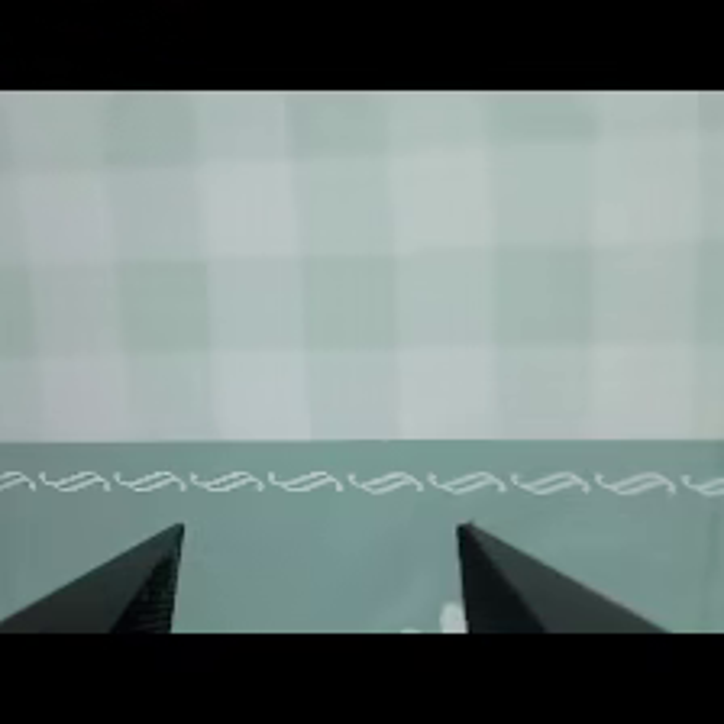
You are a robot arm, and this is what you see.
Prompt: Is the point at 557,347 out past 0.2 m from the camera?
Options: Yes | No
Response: Yes

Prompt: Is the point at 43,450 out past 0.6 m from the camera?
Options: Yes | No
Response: No

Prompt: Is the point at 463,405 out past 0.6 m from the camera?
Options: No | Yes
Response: No

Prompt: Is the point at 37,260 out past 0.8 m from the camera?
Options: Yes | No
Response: No

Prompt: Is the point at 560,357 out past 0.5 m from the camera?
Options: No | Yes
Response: No

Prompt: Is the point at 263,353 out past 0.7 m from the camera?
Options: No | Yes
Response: No

